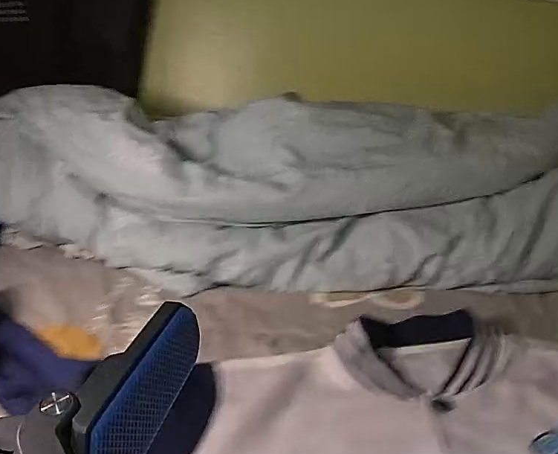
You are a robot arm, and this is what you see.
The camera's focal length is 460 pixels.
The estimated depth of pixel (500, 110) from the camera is 95 centimetres.
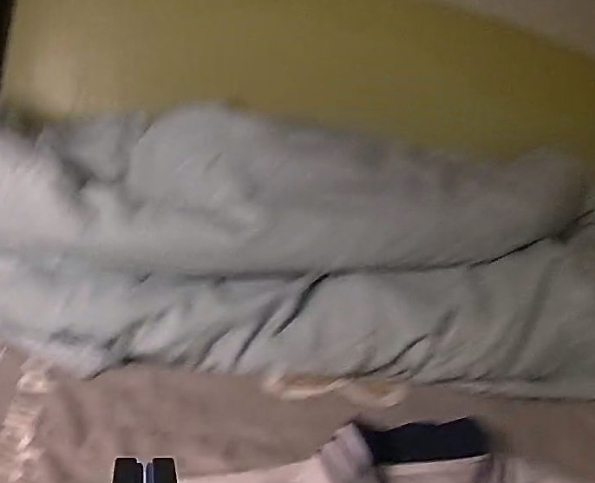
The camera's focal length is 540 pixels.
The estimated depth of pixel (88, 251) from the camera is 51 centimetres.
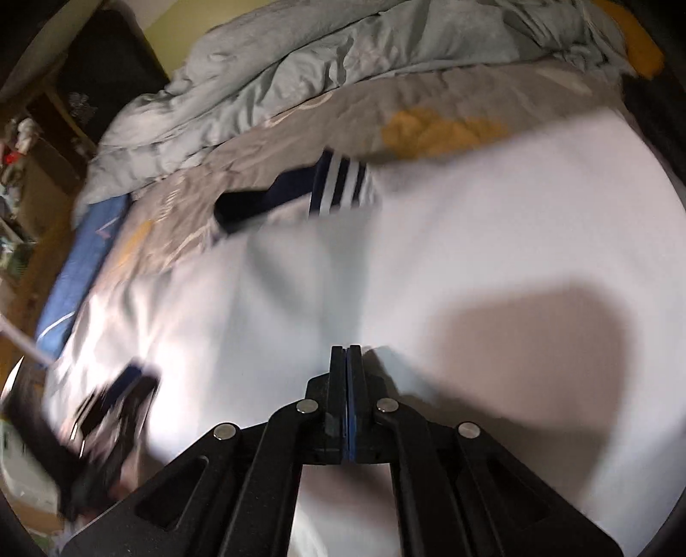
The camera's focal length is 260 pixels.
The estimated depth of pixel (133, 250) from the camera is 41 centimetres.
